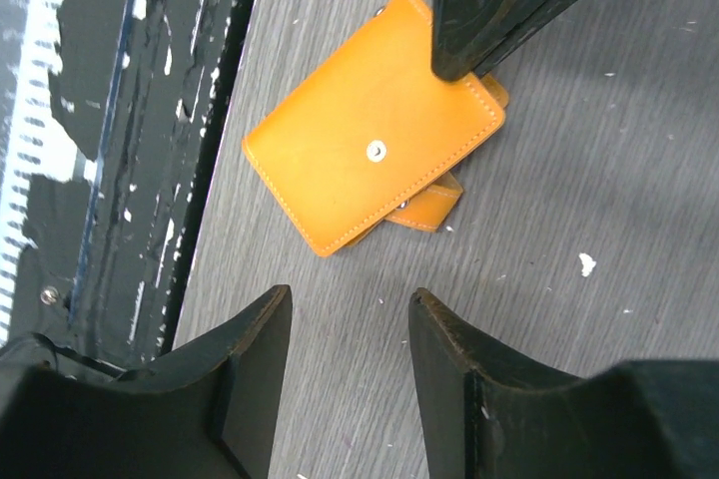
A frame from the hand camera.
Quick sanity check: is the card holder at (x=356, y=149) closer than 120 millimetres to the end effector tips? Yes
